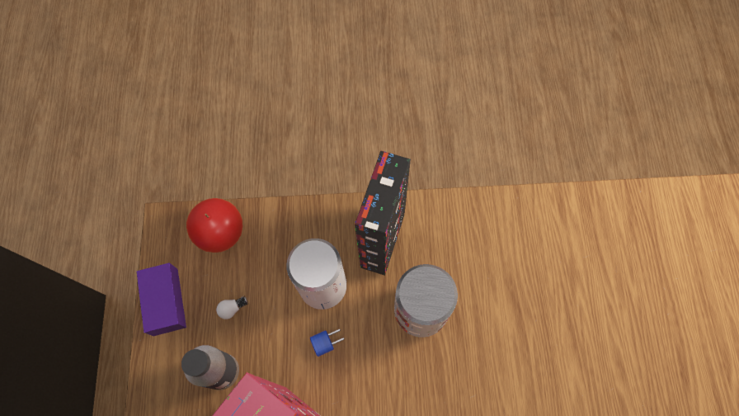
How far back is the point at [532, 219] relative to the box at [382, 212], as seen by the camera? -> roughly 19.7cm
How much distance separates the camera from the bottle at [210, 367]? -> roughly 67.7cm
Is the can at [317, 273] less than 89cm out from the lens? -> yep
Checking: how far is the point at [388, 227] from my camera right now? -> roughly 63.7cm
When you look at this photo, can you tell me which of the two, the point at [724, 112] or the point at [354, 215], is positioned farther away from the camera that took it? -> the point at [724, 112]
